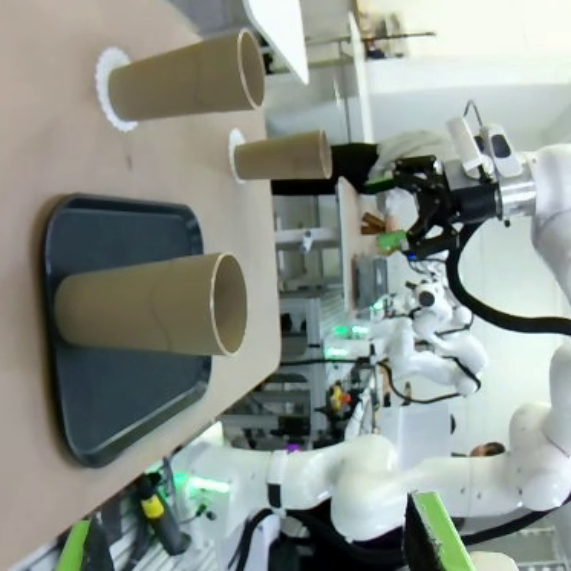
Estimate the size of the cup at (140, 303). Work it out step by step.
True size ≈ 17.2 cm
Opposite edges: (54, 303), (245, 303)
Size in pixels = 245 − 54 = 191 px
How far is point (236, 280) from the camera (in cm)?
48.5
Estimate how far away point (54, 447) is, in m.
0.490
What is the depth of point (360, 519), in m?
0.922
